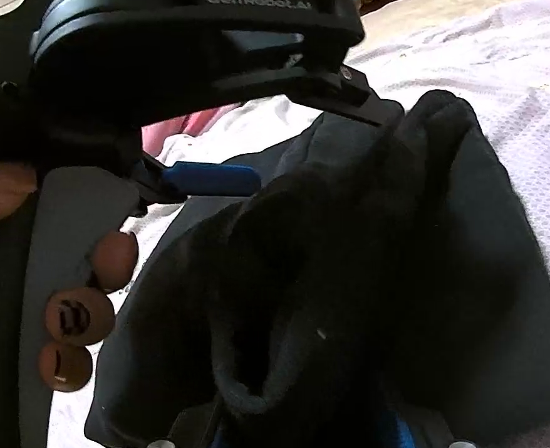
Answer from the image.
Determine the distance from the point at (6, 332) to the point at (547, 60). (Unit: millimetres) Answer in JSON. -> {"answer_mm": 425}
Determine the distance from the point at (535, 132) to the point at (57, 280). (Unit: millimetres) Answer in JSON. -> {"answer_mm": 274}
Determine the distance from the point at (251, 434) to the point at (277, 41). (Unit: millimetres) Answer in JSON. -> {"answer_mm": 115}
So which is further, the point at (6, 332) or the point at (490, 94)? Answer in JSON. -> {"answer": "point at (490, 94)"}
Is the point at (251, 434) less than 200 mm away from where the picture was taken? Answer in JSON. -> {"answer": true}
